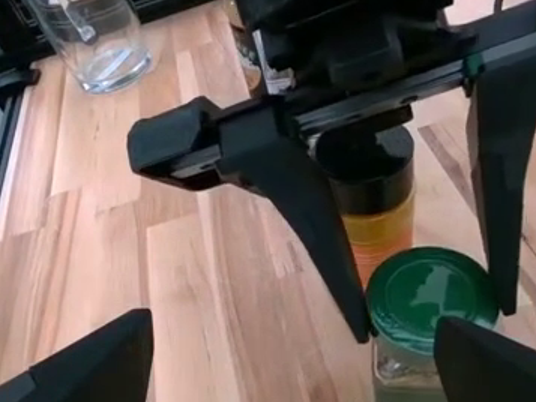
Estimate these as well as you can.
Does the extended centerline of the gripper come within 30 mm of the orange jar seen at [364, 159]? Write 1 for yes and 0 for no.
0
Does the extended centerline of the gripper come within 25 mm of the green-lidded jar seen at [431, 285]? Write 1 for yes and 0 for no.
0
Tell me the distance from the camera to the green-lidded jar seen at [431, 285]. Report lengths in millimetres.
167
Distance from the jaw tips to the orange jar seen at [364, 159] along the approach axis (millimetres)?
111
